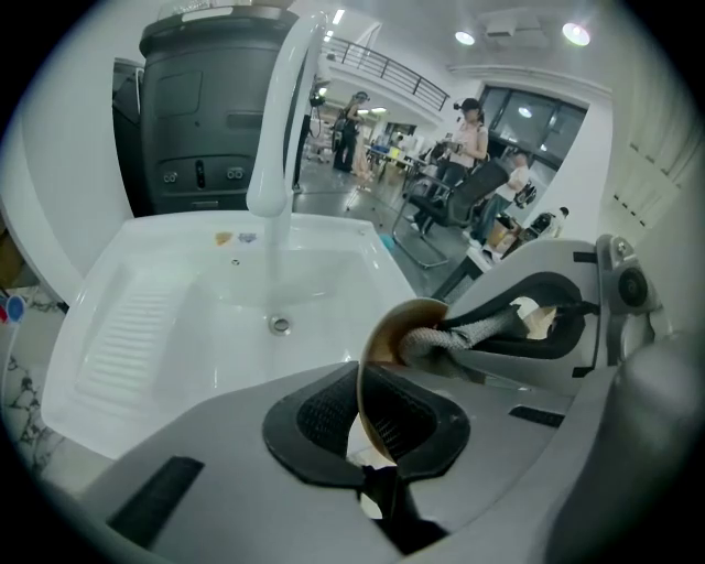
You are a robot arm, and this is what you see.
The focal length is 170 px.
By my estimate, the surface at (377, 251) is 16.4in from the camera.
In the depth comparison of the tan bowl at (388, 345) and the surface at (201, 272), the closer one is the tan bowl at (388, 345).
Of the surface at (393, 239) and the surface at (302, 338), the lower depth value goes to the surface at (302, 338).
The surface at (346, 136) has a depth from the camera of 104.9in.
